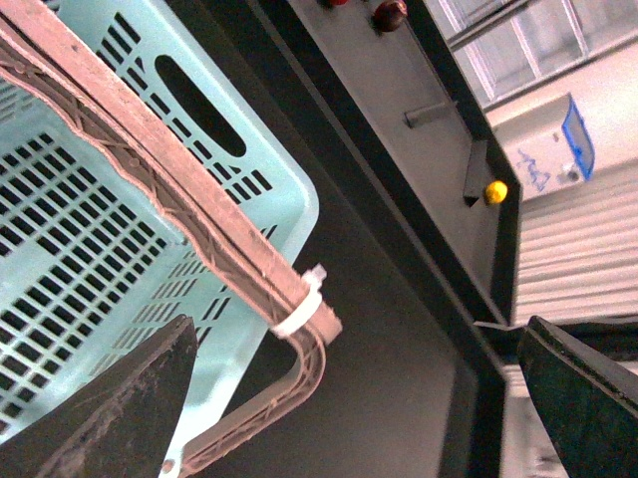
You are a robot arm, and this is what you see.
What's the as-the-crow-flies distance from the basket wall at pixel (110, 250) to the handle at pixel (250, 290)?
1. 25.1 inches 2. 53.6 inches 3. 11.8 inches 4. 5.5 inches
3
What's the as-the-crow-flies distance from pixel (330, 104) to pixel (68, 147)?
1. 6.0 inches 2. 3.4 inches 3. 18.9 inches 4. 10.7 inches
3
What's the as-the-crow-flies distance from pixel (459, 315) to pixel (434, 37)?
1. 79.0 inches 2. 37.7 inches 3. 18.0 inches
2
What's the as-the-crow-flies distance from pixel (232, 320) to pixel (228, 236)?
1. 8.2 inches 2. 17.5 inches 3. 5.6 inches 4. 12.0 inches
3
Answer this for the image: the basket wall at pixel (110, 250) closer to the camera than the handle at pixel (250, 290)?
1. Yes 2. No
2
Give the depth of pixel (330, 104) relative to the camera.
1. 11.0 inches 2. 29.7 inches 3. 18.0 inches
2
